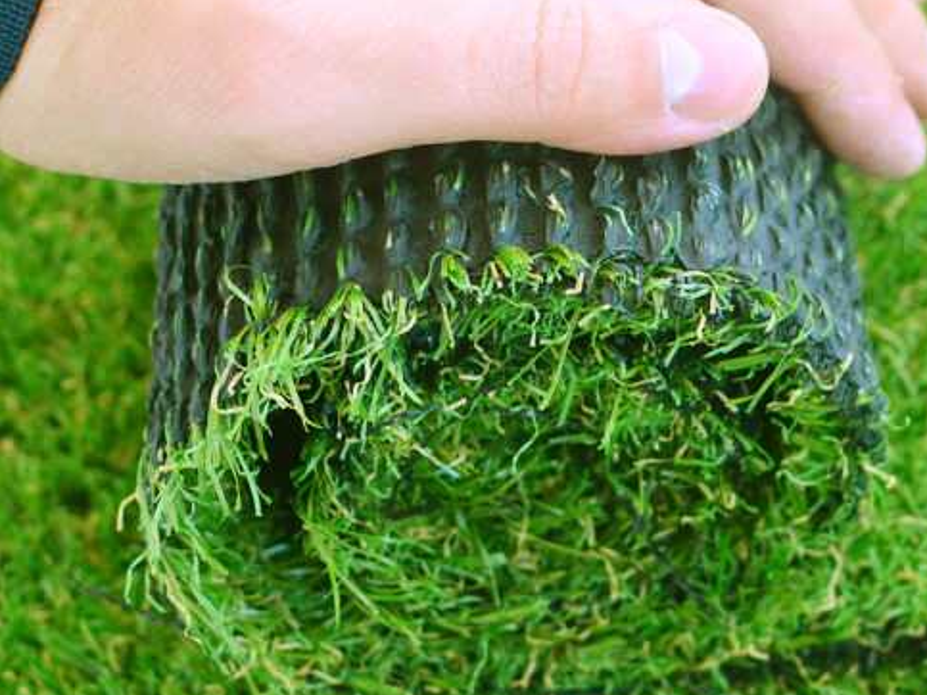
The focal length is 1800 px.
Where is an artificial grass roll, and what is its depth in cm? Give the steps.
Location: (509, 411)
Edge pixels: (148, 465), (868, 358)
Size in pixels = sqrt((868 - 148)^2 + (465 - 358)^2) = 728 px
Physical size: about 13.0 cm
Depth = focal length * physical size / size in pixels = 1800 * 13.0 / 728 = 32.1 cm
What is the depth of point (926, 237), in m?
0.415
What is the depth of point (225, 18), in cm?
29.6
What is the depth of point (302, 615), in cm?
33.7
